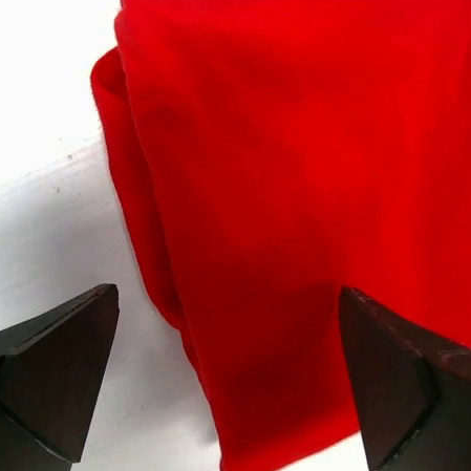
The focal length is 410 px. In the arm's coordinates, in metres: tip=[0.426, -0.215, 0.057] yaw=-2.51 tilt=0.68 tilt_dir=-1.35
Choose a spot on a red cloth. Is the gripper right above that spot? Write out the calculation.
Red cloth: pixel (307, 145)
Where the gripper would land: (223, 292)
Gap right in the image ≈ 0.036 m
Gap up in the image ≈ 0.053 m
Image right, in the arm's axes = (cos(yaw), sin(yaw)) = (cos(-2.51), sin(-2.51)) = (-0.807, -0.590)
Image up, in the arm's axes = (-sin(yaw), cos(yaw)) = (0.590, -0.807)
Move = gap right * image right + gap up * image up = 0.036 * (-0.807, -0.590) + 0.053 * (0.590, -0.807) = (0.002, -0.064) m
Target = tip + move = (0.426, -0.215) + (0.002, -0.064) = (0.428, -0.279) m
Distance to move = sqrt(0.002^2 + (-0.064)^2) = 0.064 m
Lined up (within 0.02 m)? 0.064 >= 0.02, so no
